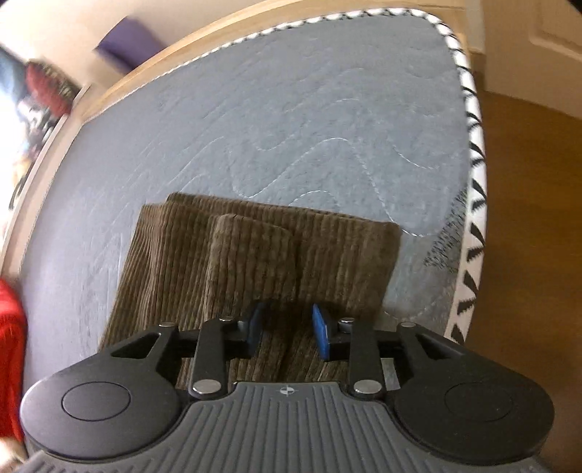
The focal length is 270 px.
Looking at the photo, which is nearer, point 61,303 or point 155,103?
point 61,303

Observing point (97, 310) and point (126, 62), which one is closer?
point (97, 310)

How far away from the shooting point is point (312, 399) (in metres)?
0.055

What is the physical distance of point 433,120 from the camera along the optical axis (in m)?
0.187

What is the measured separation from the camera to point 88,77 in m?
0.894

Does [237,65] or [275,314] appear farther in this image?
[237,65]

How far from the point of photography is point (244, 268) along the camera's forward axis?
129 mm

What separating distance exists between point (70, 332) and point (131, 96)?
0.692 meters

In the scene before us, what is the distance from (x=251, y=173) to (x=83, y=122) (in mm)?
1339

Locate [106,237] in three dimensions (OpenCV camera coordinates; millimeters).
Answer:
(-292, -13, 361)

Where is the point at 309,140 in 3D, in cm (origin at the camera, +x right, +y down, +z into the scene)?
(1.7, -9.6, 23.7)

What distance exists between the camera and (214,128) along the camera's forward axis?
12.61 inches

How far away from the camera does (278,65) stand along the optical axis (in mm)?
318

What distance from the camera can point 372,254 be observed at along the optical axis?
0.427 feet

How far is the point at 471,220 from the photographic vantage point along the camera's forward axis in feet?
0.492

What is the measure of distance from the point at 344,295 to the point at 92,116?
134.1cm

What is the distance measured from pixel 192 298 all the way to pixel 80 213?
0.521m
